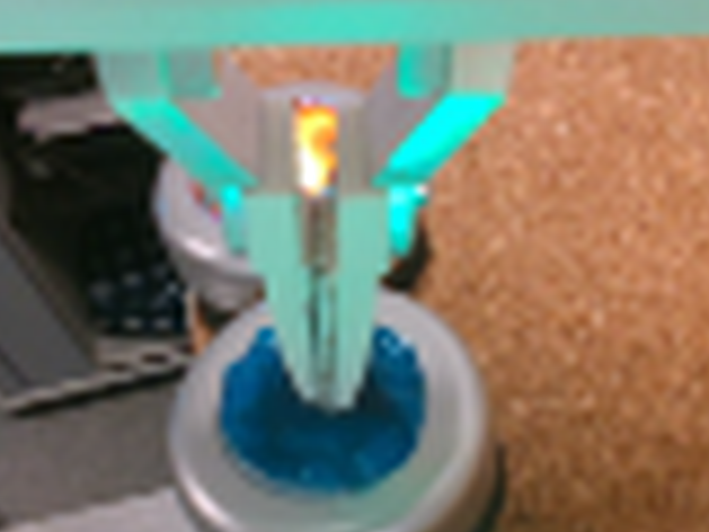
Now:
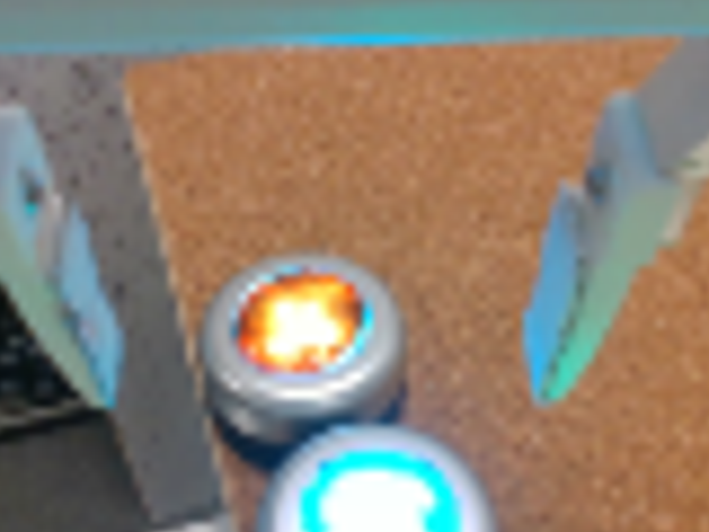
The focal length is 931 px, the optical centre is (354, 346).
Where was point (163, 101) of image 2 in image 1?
out of view
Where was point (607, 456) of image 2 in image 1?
[690, 342]
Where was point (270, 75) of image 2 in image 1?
out of view
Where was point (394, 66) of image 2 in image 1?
out of view
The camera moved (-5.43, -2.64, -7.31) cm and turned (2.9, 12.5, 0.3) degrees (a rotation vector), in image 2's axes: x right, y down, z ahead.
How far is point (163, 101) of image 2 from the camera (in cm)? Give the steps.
In image 1: out of view, so can't triangulate
Estimated depth ≈ 44.0 cm
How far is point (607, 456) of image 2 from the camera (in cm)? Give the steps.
In image 1: (690, 342)
Lens distortion: small
With the camera's turn undone = (690, 342) rotated by (-2.9, -12.5, -0.3) degrees = (474, 387)
Disparity in x = 474 − 607 = -133 px
Pixels from centre = 474 − 354 = 120 px
Depth = (focal length × move right − pixels from centre × move ahead) / disparity = (931 × (-5.43) − 120 × (-7.31)) / (-133) = (-5055.33 − (-877.2)) / (-133) = -4178.13 / (-133) = 31.4 cm
